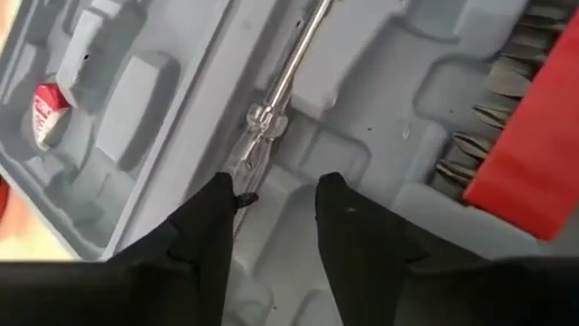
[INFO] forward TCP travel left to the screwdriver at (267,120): 0.5 inches
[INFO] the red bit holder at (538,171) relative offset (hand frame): right: 2.1 inches / up: 0.8 inches / back: 1.1 inches
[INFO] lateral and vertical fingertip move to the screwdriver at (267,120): left: 0.1 inches / up: 0.7 inches
